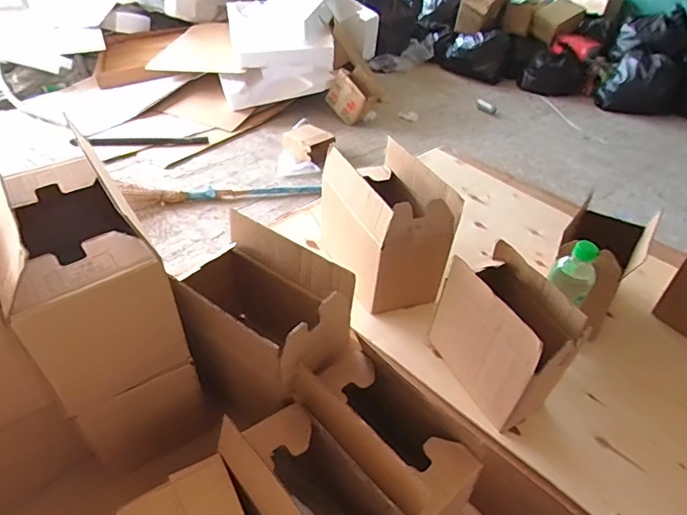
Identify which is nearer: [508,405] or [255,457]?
[255,457]

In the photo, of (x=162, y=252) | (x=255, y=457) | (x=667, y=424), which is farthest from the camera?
(x=162, y=252)

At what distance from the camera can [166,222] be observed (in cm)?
235.6

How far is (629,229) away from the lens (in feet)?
2.968

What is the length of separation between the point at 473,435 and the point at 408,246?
12.16 inches

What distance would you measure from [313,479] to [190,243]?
1.885 metres

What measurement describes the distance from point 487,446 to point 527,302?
22.4cm

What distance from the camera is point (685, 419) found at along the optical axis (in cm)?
73.4

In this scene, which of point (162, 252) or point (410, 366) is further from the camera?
point (162, 252)

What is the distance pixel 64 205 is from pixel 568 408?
74.3 cm

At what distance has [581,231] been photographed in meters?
0.994

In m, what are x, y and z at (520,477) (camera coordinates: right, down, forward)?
(0.246, 0.304, 0.652)

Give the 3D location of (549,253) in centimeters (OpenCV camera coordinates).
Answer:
(44.4, -0.9, 101.7)

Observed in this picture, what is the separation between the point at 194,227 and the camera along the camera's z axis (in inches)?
95.00

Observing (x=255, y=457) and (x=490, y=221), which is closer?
(x=255, y=457)

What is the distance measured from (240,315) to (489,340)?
0.410 meters

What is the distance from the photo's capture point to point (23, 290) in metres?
0.408

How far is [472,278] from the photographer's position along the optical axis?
0.665 metres

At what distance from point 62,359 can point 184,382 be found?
145mm

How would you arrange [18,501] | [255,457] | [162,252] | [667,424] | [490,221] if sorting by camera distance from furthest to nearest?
[162,252] > [490,221] > [667,424] > [18,501] > [255,457]

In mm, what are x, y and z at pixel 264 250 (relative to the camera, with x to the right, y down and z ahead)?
(-109, -10, 653)

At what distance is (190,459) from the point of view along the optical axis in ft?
2.159

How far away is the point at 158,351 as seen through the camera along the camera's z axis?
1.730 ft
